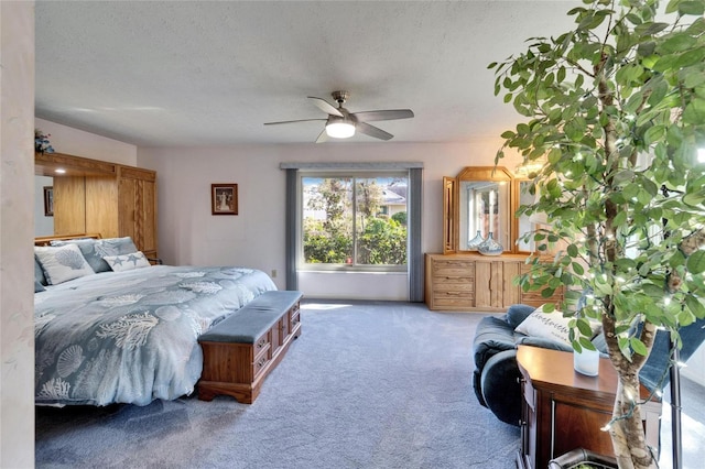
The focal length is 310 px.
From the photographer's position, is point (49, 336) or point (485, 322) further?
point (485, 322)

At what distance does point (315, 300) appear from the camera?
487 centimetres

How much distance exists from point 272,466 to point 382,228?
3.70 metres

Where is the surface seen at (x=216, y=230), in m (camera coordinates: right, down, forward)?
(-2.23, -0.06, 5.09)

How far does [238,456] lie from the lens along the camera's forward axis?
1702mm

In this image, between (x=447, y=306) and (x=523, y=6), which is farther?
(x=447, y=306)

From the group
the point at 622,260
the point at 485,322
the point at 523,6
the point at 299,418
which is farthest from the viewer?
the point at 485,322

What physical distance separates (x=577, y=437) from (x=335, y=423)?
130 cm

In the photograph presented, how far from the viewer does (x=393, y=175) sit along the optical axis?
191 inches

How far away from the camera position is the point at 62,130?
385 cm

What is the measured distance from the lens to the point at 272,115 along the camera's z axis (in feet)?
11.3

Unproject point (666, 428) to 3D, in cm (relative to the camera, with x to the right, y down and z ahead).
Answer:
(196, 121, 194)

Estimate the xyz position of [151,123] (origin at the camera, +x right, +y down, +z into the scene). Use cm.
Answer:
(-245, -135, 379)

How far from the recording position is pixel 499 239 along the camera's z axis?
4625 mm

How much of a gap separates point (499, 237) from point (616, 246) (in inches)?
161

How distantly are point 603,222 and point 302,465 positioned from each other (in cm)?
176

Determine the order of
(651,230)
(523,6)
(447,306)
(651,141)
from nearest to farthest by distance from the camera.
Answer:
(651,141) → (651,230) → (523,6) → (447,306)

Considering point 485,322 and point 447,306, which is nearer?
point 485,322

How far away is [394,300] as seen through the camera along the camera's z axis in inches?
190

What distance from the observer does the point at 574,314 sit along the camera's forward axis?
0.84 m

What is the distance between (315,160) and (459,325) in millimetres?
3144

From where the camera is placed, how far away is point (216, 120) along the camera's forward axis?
3674 mm

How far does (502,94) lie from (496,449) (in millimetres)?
2817
